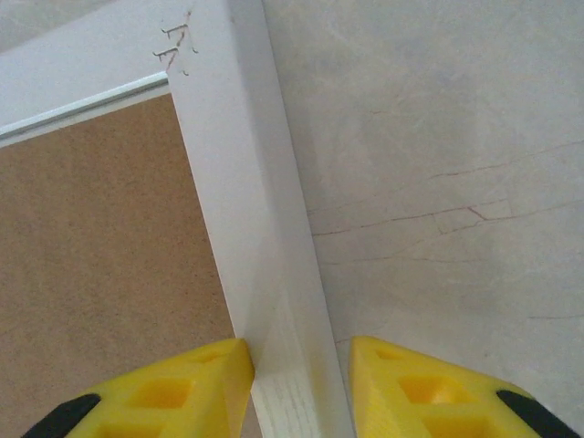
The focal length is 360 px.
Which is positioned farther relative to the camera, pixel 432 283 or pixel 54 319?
pixel 54 319

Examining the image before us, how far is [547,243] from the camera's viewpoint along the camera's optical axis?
0.284ft

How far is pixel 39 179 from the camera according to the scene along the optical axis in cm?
12.5

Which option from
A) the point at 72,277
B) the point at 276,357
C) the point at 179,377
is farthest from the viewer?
the point at 72,277

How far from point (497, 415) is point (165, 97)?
107 millimetres

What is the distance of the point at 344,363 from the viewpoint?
4.36 inches

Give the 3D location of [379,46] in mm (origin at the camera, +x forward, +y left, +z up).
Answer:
(88, -22, 43)

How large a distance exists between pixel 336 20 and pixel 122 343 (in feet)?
0.445

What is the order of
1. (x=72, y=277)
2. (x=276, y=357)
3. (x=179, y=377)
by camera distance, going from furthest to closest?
(x=72, y=277)
(x=276, y=357)
(x=179, y=377)

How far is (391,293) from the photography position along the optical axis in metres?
0.101

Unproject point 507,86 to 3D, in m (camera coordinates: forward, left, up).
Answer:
(0.082, -0.051, 0.031)

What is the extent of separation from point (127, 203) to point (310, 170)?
2.48 inches

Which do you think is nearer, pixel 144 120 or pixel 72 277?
pixel 144 120

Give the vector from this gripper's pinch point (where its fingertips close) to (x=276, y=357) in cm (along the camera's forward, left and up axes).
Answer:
(0.2, 0.4, -0.1)

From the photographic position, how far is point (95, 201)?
0.122 m

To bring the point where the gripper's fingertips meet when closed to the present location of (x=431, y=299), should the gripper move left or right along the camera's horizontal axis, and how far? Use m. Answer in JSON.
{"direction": "right", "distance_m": 0.038}

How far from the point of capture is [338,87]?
93 millimetres

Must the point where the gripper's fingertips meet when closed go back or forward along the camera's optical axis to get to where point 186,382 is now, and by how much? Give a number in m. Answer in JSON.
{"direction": "back", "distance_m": 0.023}

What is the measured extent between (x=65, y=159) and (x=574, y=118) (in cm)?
14.5

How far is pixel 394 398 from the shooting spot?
62 millimetres

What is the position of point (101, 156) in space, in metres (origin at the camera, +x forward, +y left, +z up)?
(0.116, 0.061, 0.021)

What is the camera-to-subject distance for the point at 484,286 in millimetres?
93

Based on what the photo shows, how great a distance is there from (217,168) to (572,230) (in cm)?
8.7

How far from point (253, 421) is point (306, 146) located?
91 mm

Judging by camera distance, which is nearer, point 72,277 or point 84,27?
point 84,27

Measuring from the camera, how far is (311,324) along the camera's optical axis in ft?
0.318

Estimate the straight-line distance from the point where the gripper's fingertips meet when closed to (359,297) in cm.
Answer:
2.6
